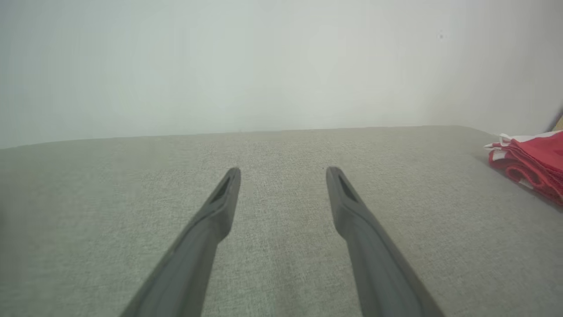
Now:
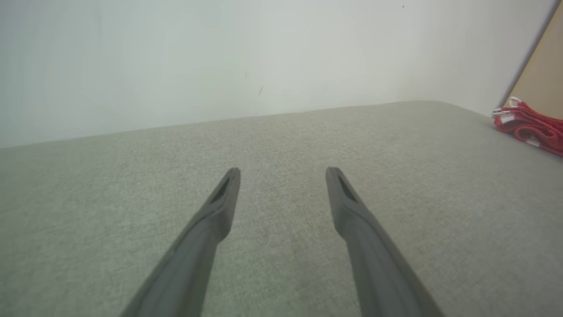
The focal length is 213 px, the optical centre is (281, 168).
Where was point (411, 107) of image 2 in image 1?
[439, 132]
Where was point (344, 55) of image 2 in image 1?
[380, 78]
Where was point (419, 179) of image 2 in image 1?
[430, 196]
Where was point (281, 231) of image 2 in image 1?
[316, 219]
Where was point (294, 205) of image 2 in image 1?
[327, 203]
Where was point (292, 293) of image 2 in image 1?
[322, 258]
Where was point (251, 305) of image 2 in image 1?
[295, 260]
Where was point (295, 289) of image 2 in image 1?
[324, 255]
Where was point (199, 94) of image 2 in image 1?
[248, 106]
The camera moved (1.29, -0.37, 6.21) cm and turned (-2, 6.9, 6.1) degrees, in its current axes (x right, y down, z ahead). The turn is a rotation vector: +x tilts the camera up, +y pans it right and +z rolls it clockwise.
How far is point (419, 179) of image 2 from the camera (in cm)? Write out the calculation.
Same point in image 1: (430, 196)
Lens distortion: small
Without the rotation = (430, 196) rotated by (2, -6.9, -6.1) degrees = (396, 173)
Disparity in x = 396 - 419 = -23 px
Pixels from centre = 396 - 281 = 115 px
Depth = (focal length * move right - pixels from centre * move ahead) / disparity = (213 * 1.29 - 115 * 6.21) / (-23) = (274.77 - 714.15) / (-23) = -439.38 / (-23) = 19.1 cm
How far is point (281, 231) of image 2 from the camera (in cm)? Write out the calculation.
Same point in image 1: (316, 219)
Lens distortion: small
Without the rotation = (316, 219) rotated by (2, -6.9, -6.1) degrees = (295, 208)
Disparity in y = 208 - 231 = -23 px
Pixels from centre = 208 - 168 = 40 px
Depth = (focal length * move down - pixels from centre * move ahead) / disparity = (213 * (-0.37) - 40 * 6.21) / (-23) = (-78.81 - 248.4) / (-23) = -327.21 / (-23) = 14.2 cm
